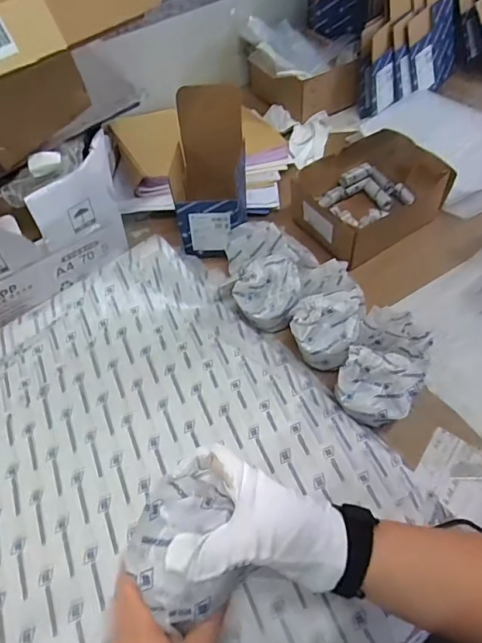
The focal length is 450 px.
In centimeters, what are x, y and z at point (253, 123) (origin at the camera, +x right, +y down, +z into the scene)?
(2.5, -39.1, 88.7)

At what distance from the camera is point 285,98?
927 mm

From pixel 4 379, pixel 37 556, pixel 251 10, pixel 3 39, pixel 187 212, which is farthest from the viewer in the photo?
pixel 251 10

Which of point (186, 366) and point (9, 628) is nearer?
point (9, 628)

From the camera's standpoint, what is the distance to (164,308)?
0.640m

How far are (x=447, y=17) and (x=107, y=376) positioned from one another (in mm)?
1015

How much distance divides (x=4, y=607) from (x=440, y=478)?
484 millimetres

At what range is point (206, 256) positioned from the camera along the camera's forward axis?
28.53 inches

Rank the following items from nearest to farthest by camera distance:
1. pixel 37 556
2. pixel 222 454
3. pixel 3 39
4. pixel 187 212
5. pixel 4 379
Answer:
1. pixel 222 454
2. pixel 3 39
3. pixel 37 556
4. pixel 4 379
5. pixel 187 212

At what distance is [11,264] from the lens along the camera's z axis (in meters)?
0.568

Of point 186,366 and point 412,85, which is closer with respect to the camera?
point 186,366

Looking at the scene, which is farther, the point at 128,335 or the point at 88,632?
the point at 128,335

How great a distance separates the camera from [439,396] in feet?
1.941

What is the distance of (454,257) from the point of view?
2.470 ft

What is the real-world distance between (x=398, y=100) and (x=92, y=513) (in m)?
0.951

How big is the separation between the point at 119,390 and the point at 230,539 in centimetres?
31.3

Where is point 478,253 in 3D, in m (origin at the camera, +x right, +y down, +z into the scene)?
(0.385, -0.111, 0.728)

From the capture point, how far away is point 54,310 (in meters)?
0.632

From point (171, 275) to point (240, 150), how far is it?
211 millimetres

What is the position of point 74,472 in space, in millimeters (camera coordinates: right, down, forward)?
(-191, 174, 514)

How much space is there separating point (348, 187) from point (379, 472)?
1.612 ft

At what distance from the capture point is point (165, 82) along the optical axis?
883mm

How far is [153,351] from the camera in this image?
609 mm
